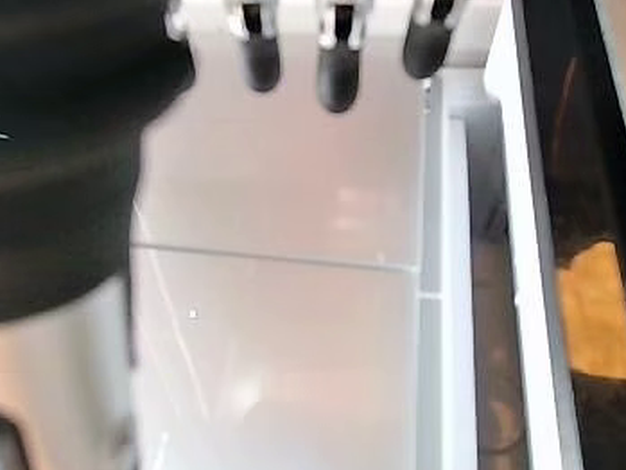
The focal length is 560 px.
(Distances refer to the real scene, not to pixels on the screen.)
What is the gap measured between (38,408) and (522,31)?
300 mm

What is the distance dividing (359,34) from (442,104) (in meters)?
0.72

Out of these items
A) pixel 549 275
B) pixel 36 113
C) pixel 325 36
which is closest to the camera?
pixel 36 113

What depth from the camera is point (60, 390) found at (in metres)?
0.07

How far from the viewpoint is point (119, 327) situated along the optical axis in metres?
0.07

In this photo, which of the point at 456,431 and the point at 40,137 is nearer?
the point at 40,137

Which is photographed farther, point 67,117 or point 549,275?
point 549,275

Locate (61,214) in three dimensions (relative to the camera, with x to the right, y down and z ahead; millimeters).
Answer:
(-28, -2, 61)

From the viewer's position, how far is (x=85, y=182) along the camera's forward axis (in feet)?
0.20

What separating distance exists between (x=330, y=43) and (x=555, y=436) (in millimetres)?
145

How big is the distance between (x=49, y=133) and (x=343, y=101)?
5.87 inches

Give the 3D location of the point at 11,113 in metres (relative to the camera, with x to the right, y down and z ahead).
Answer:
(-0.030, -0.012, 0.053)

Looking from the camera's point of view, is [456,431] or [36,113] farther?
[456,431]

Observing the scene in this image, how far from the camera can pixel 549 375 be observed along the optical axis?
202 millimetres

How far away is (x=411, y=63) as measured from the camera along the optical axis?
0.610ft

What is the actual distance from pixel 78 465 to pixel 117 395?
1.1cm

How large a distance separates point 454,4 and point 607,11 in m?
0.14

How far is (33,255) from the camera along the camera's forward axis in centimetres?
6.1

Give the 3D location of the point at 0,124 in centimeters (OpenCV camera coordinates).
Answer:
(-3.1, -1.1, 5.4)

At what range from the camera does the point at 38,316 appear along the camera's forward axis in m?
0.06

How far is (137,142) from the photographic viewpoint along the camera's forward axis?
0.06 meters

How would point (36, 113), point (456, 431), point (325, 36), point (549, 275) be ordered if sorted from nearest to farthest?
point (36, 113) < point (325, 36) < point (549, 275) < point (456, 431)

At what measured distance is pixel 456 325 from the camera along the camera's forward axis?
684 millimetres
